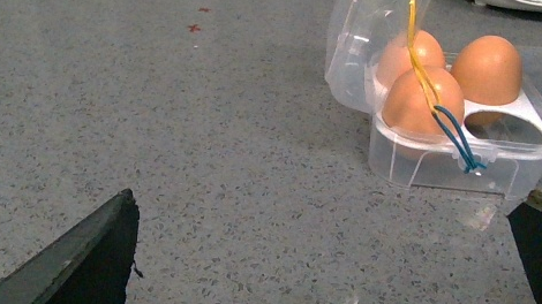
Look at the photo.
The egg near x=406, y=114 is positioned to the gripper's right.
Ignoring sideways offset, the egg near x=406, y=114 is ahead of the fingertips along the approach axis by 12.5 centimetres.
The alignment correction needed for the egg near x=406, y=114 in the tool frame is 5.4 centimetres right and 5.0 centimetres down.
